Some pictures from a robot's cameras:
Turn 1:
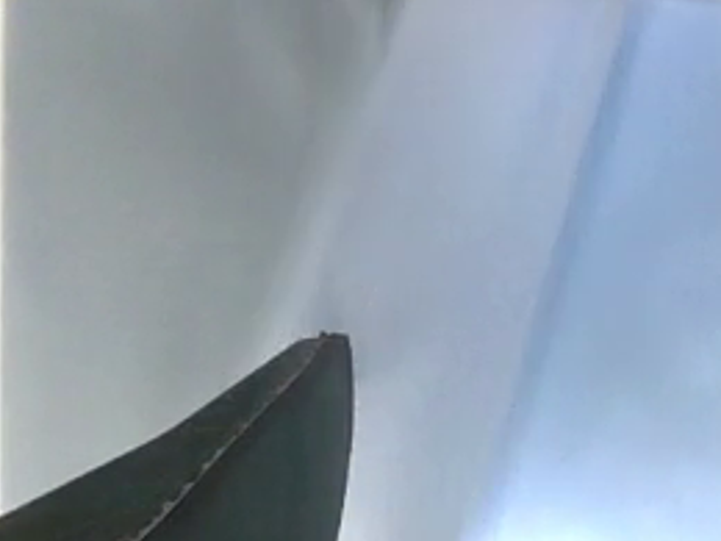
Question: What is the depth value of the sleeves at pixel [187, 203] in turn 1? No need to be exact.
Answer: 17 cm

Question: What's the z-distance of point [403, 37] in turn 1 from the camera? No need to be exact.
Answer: 16 cm

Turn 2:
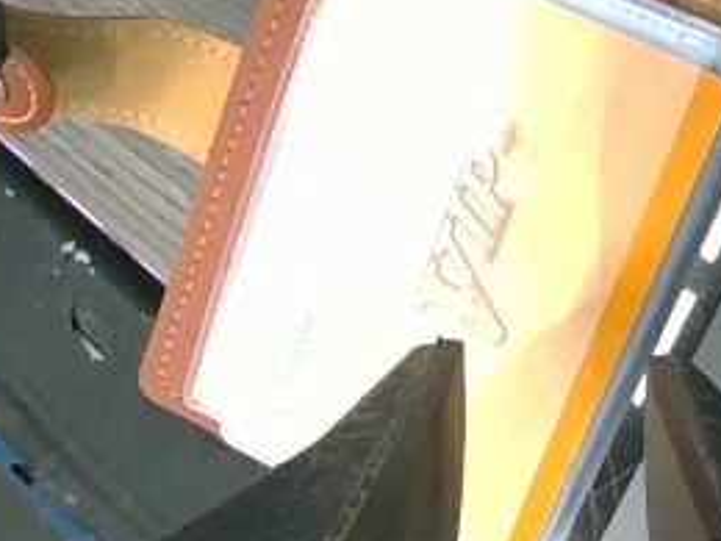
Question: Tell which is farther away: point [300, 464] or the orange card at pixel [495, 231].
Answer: the orange card at pixel [495, 231]

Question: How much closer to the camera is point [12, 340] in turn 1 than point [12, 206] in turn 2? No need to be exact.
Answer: 11 cm

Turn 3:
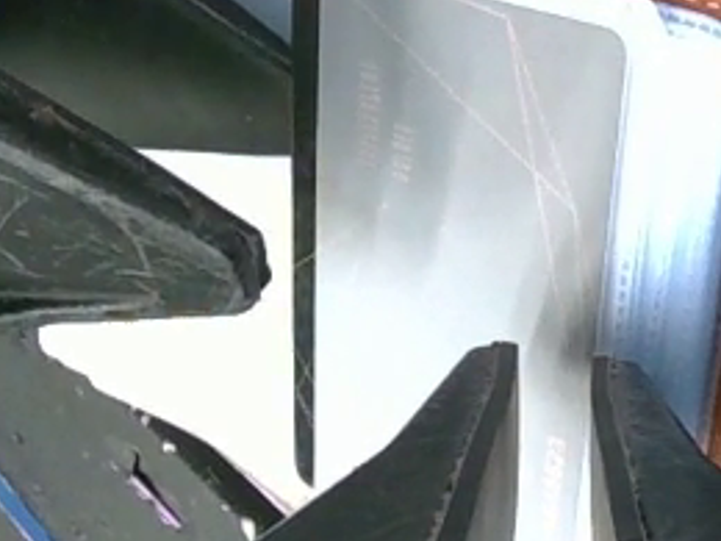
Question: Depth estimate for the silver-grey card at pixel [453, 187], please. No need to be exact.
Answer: 16 cm

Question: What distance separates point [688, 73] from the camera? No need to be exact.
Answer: 13 cm

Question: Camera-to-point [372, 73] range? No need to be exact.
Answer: 16 cm

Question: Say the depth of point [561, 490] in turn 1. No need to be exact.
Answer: 17 cm

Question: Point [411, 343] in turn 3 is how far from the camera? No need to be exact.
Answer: 17 cm

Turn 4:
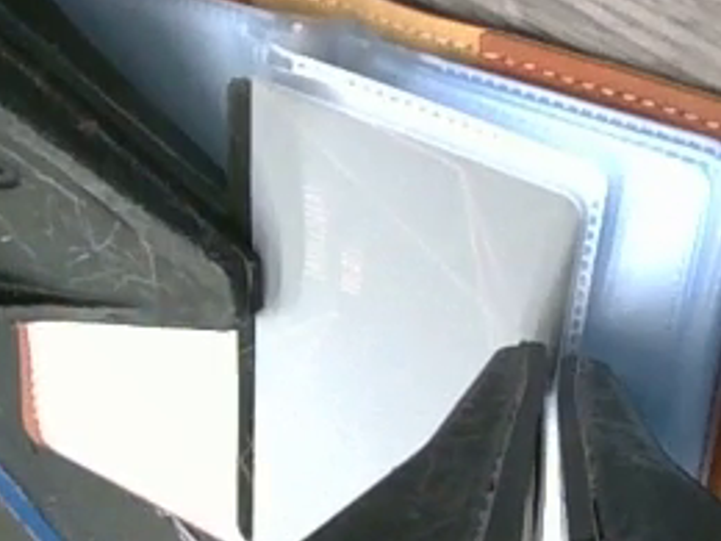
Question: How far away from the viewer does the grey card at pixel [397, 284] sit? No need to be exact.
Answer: 16 cm

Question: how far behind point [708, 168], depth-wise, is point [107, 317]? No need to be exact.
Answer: 5 cm

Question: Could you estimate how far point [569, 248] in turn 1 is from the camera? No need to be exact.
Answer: 16 cm

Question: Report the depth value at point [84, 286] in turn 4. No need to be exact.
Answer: 18 cm

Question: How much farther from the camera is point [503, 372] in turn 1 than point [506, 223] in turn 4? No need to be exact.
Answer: 2 cm

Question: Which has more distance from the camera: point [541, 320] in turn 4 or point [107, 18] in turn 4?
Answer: point [107, 18] in turn 4

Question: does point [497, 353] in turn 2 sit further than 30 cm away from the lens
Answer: nope

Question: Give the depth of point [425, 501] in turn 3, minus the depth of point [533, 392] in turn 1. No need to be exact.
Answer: -8 cm

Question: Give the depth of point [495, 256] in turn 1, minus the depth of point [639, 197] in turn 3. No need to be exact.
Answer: 3 cm

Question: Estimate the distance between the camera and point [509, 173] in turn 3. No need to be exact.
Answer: 15 cm

